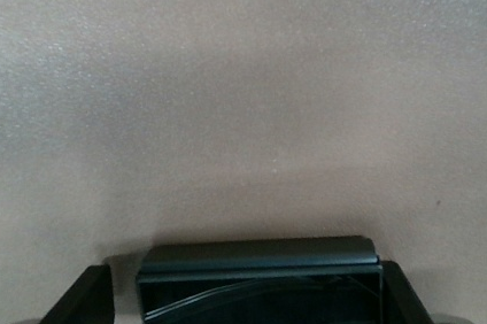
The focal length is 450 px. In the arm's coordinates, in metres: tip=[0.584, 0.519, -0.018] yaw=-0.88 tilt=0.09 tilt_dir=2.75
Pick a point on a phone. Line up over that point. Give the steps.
Phone: pixel (260, 315)
Where the gripper would land: (243, 271)
Error right in the image ≈ 0.010 m
Error up in the image ≈ 0.007 m, after correcting for the viewing angle (in raw pixels, the point is below the landing spot)
Image right, in the arm's axes = (cos(yaw), sin(yaw)) = (cos(-0.88), sin(-0.88)) = (0.637, -0.771)
Image up, in the arm's axes = (-sin(yaw), cos(yaw)) = (0.771, 0.637)
Move = error right × image right + error up × image up = 0.010 × (0.637, -0.771) + 0.007 × (0.771, 0.637) = (0.012, -0.003) m
New position = tip + move = (0.584, 0.519) + (0.012, -0.003) = (0.596, 0.516) m
Length of the move = √(0.012² + (-0.003)²) = 0.012 m
Already lined up (within 0.02 m)? 0.012 < 0.02, so yes
